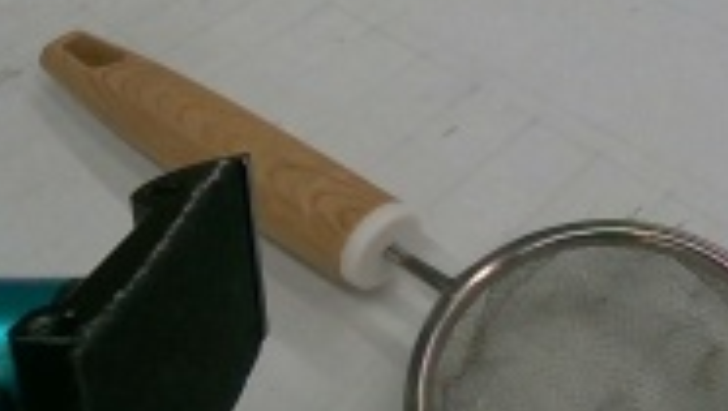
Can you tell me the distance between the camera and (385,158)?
8.22 inches

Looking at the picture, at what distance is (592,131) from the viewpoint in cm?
20.4

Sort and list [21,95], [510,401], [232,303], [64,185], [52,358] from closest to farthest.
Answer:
1. [52,358]
2. [232,303]
3. [510,401]
4. [64,185]
5. [21,95]

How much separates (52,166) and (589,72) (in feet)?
0.457

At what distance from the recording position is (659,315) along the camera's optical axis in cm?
16.1

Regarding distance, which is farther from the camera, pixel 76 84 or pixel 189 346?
pixel 76 84

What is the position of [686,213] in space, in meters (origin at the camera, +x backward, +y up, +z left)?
(-0.182, -0.002, -0.072)

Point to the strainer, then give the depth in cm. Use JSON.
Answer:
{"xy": [616, 409], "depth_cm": 15.1}

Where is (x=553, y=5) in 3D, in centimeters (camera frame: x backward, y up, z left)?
(-23.9, 5.8, -5.5)

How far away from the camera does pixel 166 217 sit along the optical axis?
0.086m

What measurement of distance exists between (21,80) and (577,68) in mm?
154

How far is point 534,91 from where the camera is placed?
0.709ft

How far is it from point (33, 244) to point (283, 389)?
78mm

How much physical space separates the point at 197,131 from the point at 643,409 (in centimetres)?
11.4

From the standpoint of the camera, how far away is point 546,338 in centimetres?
16.2

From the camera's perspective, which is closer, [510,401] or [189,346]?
[189,346]

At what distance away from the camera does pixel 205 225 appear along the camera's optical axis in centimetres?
8.9

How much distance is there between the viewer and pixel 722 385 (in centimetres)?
14.8
